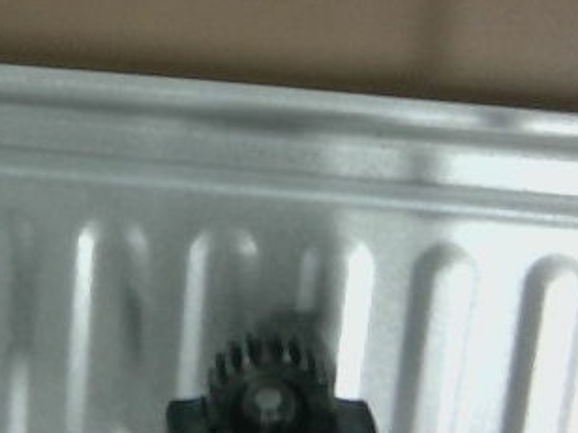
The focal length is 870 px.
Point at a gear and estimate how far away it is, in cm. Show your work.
Location: (267, 381)
Edge pixels: (207, 403), (331, 403)
Apparent size = 331 - 207 = 124 px
Actual size ≈ 2.1 cm
Distance = focal length × actual size / apparent size = 870 × 2.1 / 124 = 14.7 cm
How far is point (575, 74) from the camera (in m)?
0.153
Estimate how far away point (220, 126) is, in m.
0.152
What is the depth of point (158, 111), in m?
0.150
